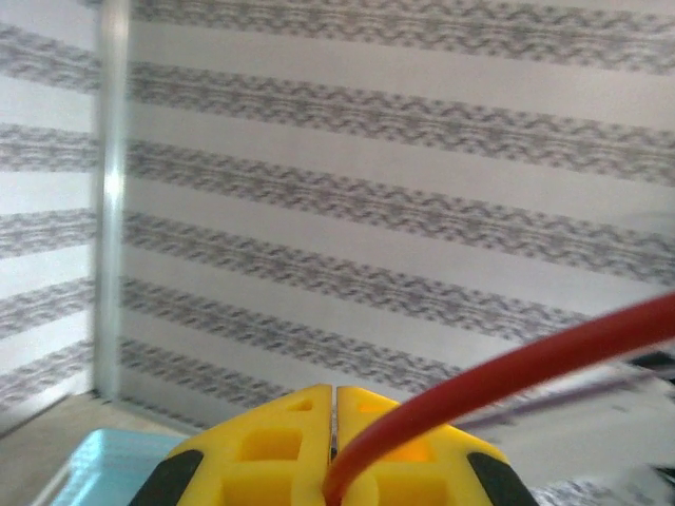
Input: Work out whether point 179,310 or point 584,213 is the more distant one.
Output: Looks like point 179,310.
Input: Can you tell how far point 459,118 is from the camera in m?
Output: About 0.598 metres from the camera.
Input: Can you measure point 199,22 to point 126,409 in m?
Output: Somewhere around 0.734 metres.
